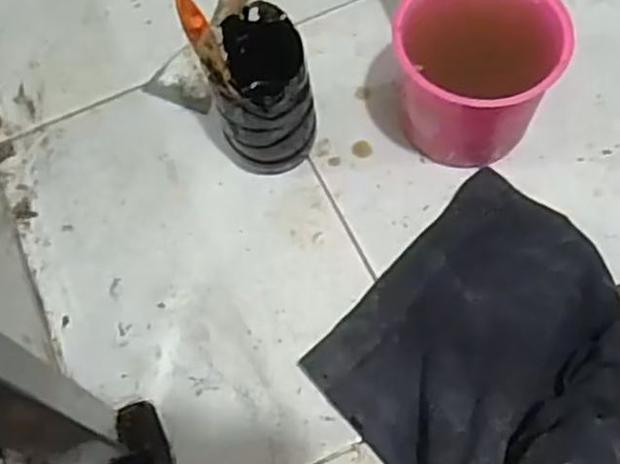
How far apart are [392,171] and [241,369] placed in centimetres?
22.2

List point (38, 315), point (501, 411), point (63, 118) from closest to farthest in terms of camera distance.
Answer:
point (501, 411), point (38, 315), point (63, 118)

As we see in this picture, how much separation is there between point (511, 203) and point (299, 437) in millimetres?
264

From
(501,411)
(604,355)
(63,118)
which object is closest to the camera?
(501,411)

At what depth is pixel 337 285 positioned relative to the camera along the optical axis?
0.61 meters

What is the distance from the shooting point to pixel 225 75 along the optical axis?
1.911 feet

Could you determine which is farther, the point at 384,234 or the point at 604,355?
the point at 384,234

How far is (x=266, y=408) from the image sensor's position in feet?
1.88

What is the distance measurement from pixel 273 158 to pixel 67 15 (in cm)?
30.3

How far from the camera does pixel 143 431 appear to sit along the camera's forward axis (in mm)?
564

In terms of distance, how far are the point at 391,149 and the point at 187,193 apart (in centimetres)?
19.1

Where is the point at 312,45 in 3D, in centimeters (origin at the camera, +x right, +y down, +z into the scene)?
(0.3, -19.0, 73.4)

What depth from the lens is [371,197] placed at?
25.46 inches

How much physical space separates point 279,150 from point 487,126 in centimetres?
17.9

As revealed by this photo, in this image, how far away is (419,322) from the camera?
0.59 m

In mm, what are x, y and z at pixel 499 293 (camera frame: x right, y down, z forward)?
(154, 51, 586)

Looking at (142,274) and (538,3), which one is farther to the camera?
(142,274)

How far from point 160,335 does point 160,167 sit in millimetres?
165

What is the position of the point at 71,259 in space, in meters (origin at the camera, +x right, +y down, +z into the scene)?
(-0.212, 0.024, 0.645)

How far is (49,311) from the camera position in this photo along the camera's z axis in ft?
2.03

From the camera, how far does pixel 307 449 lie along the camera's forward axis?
55.6cm

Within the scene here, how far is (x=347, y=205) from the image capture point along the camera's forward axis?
64.5 centimetres

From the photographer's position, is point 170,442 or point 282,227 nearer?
point 170,442
